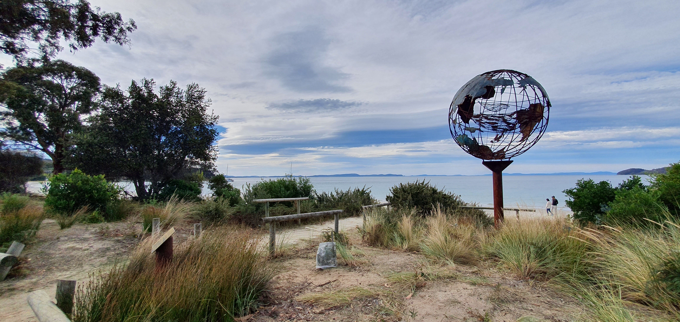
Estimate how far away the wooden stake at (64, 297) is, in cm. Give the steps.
Edges: (72, 280), (67, 314)
Real size ≈ 28.5 cm
Apparent size = √((72 − 67)² + (314 − 280)²) = 34 px
Focal length ≈ 310 px
Depth = focal length × real size ÷ apparent size = 310 × 28.5 ÷ 34 = 259.9 cm
